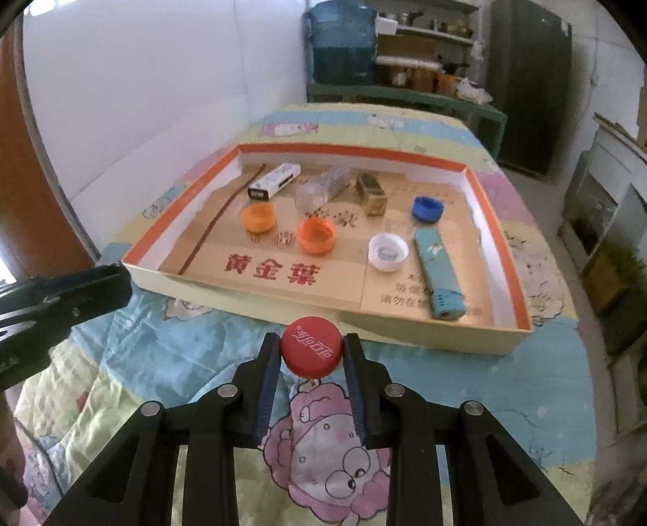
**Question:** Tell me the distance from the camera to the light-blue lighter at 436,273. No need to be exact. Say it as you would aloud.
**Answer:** eighteen centimetres

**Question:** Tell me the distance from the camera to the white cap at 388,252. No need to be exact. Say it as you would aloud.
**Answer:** nineteen centimetres

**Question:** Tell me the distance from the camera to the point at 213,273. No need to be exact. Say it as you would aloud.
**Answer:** twenty centimetres

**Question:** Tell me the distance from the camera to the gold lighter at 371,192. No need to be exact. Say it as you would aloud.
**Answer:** twenty-three centimetres

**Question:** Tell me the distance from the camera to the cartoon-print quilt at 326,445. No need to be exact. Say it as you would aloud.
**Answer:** eleven centimetres

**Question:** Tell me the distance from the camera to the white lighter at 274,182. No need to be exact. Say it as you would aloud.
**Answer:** twenty-six centimetres

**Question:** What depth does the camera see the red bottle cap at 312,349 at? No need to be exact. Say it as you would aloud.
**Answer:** eleven centimetres

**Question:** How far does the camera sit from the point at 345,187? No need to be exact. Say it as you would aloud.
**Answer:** twenty-seven centimetres

